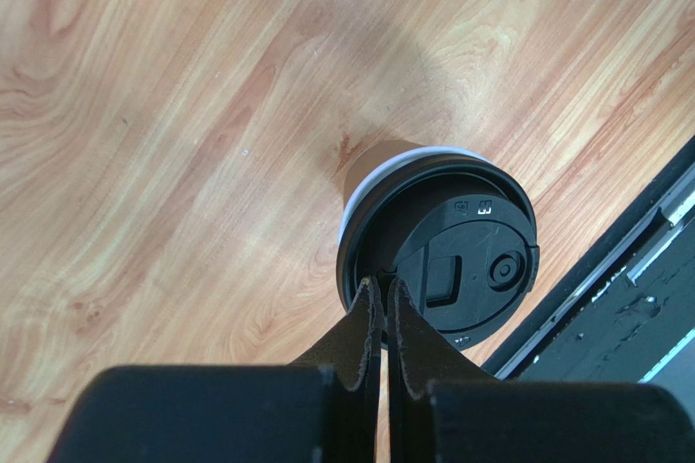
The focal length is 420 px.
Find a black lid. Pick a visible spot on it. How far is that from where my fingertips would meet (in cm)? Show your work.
Where the fingertips would meet: at (386, 288), depth ~ 14.9 cm
Black lid: at (441, 230), depth ~ 15.0 cm
Ahead = object depth - fingertip depth = 15.0 - 14.9 = 0.1 cm
Right of the fingertips ~ 2.0 cm
Down from the fingertips ~ -2.1 cm
Total distance = sqrt(ahead**2 + right**2 + down**2) = sqrt(0.1**2 + 2.0**2 + (-2.1)**2) = 2.9 cm
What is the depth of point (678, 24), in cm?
27.8
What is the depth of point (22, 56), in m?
0.208
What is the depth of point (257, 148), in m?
0.250
